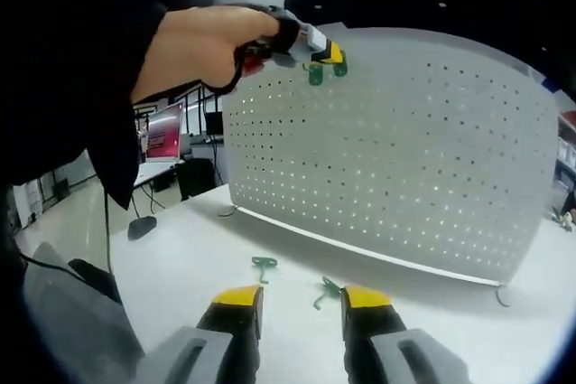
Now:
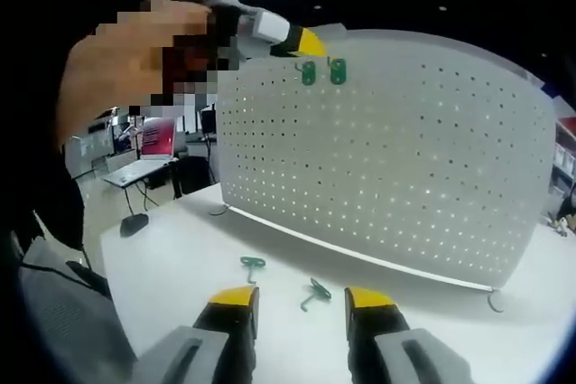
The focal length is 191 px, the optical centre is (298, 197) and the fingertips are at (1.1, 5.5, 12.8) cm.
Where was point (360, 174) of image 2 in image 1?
[369, 173]
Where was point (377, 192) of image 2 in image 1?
[386, 190]
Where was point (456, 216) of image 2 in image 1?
[463, 212]
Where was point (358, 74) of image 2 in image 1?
[364, 74]
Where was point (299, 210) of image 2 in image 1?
[309, 209]
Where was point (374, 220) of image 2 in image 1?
[383, 217]
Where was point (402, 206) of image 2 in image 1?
[410, 203]
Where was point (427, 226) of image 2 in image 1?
[436, 222]
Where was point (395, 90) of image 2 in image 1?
[402, 89]
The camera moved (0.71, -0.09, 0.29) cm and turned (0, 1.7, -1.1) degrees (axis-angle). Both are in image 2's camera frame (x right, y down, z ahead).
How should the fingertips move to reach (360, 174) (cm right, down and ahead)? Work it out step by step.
In image 1: (369, 173)
Lens distortion: small
Corrected for the turn = (369, 173) rotated by (0, -1.7, 1.1) degrees = (363, 175)
Parallax in x = 363 - 360 = 3 px, too small to triangulate
Depth by eye: about 28.4 cm
Right of the camera: about 9.5 cm
Down from the camera: about -3.5 cm
From the fingertips = (right, down, depth) - fingertips = (9.5, -3.5, 28.4) - (1.1, 5.5, 12.8) = (8.4, -9.0, 15.6) cm
If I closed now, would that point be between the fingertips? no
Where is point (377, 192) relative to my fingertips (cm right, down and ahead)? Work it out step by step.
In image 1: (386, 190)
Lens distortion: small
Corrected for the turn = (386, 190) rotated by (0, -1.7, 1.1) degrees = (379, 192)
Parallax in x = 379 - 377 = 2 px, too small to triangulate
Depth by eye: about 27.8 cm
Right of the camera: about 12.2 cm
Down from the camera: about -0.7 cm
From the fingertips = (right, down, depth) - fingertips = (12.2, -0.7, 27.8) - (1.1, 5.5, 12.8) = (11.1, -6.2, 15.0) cm
If I closed now, would that point be between the fingertips? no
